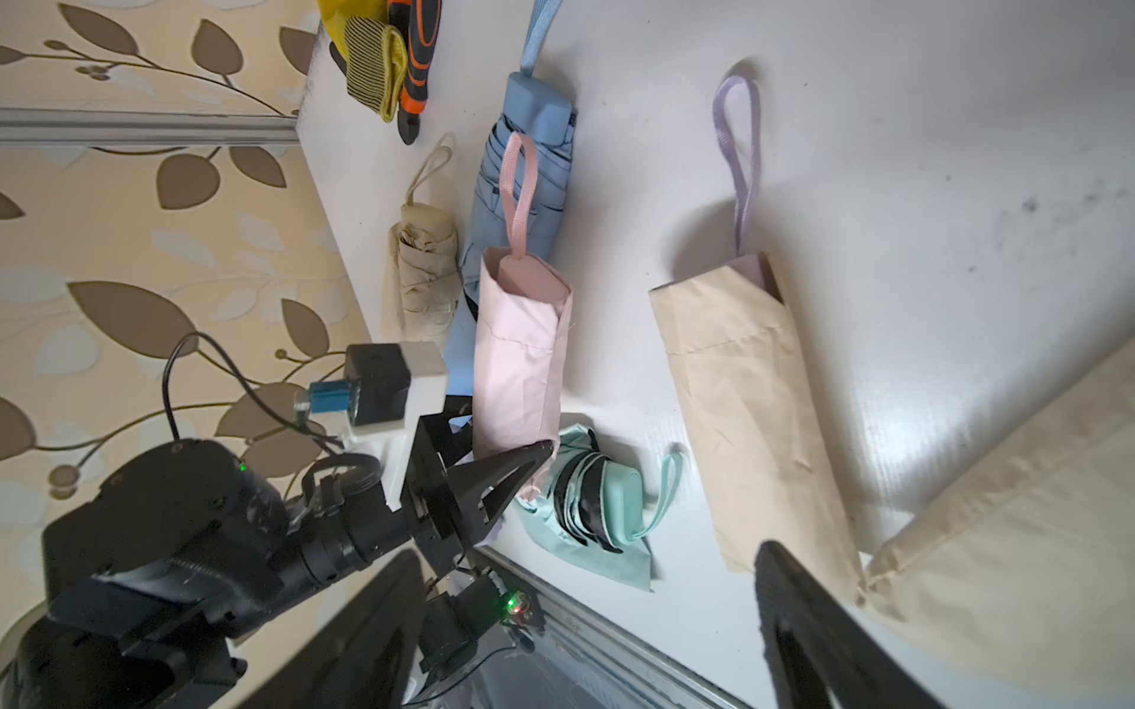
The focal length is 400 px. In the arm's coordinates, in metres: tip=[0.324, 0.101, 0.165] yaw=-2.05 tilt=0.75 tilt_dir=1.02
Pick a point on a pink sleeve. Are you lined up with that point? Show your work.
Pink sleeve: at (519, 349)
Where the gripper would land, going straight down: (772, 380)
Error right in the picture ≈ -0.127 m
Error up in the picture ≈ -0.012 m (measured in the arm's xy plane; from this camera angle, the point appears above the landing spot)
Picture right, in the arm's axes = (cos(yaw), sin(yaw)) = (cos(-2.05), sin(-2.05)) = (-0.461, -0.887)
Picture up, in the arm's axes = (-sin(yaw), cos(yaw)) = (0.887, -0.461)
Move = error right × picture right + error up × picture up = -0.127 × (-0.461, -0.887) + (-0.012) × (0.887, -0.461) = (0.048, 0.118) m
Target = tip + move = (0.324, 0.101) + (0.048, 0.118) = (0.372, 0.219) m
Length of the move = √(0.048² + 0.118²) = 0.127 m
Lined up (within 0.02 m)? 0.127 ≥ 0.02, so no
